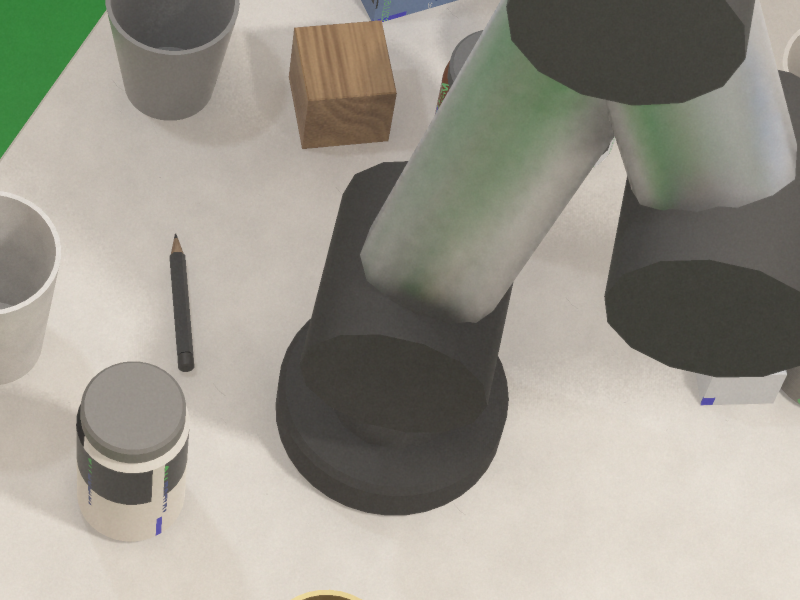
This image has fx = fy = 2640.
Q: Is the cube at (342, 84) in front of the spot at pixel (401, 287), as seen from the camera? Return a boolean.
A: False
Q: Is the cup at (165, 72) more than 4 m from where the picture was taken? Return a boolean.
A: False
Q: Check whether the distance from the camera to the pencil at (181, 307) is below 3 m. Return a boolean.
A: True
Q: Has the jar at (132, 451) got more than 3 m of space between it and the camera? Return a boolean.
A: False
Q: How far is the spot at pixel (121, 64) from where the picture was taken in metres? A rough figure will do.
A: 1.7 m.
